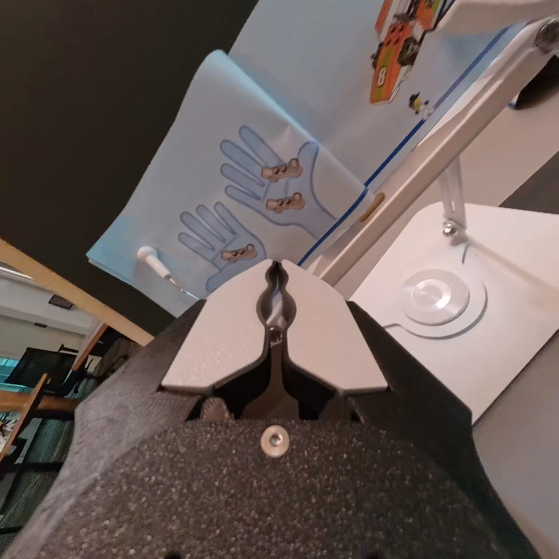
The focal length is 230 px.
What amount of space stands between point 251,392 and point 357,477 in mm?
36

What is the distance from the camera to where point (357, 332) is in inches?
3.19

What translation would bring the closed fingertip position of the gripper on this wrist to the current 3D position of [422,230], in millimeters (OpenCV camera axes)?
(178, -51, 145)

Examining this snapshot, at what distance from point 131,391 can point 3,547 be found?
19.809ft

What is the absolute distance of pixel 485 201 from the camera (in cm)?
25.7

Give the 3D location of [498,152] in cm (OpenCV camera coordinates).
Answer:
(25.2, -14.6, 27.0)

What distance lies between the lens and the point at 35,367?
9.838ft

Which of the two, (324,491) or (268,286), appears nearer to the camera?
(324,491)

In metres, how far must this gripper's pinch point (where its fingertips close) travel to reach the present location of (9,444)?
3.199

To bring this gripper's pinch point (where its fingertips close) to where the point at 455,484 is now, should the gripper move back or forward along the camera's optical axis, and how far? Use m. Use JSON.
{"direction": "back", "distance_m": 0.099}

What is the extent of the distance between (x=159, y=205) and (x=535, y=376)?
0.289m

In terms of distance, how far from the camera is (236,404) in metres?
0.071

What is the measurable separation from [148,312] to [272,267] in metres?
0.095

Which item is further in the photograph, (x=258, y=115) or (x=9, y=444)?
(x=9, y=444)

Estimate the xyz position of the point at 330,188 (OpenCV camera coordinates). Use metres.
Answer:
(0.027, -0.048, 0.123)

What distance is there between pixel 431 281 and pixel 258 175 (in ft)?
0.721

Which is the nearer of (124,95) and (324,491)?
(324,491)

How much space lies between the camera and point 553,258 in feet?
0.643

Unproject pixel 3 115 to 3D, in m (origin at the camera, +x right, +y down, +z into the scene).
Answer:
(-0.140, -0.084, 0.119)

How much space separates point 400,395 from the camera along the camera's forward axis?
0.204ft

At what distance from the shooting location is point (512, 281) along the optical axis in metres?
0.208

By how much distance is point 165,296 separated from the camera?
0.490 ft

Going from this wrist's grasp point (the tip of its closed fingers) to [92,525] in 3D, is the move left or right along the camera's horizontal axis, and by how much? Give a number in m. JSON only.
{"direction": "left", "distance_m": 0.029}

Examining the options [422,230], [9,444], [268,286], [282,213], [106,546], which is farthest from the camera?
[9,444]

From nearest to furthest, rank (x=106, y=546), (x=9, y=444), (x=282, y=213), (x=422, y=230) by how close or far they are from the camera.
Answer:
(x=106, y=546)
(x=282, y=213)
(x=422, y=230)
(x=9, y=444)

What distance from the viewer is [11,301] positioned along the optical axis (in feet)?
11.937

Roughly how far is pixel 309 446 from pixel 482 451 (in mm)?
221
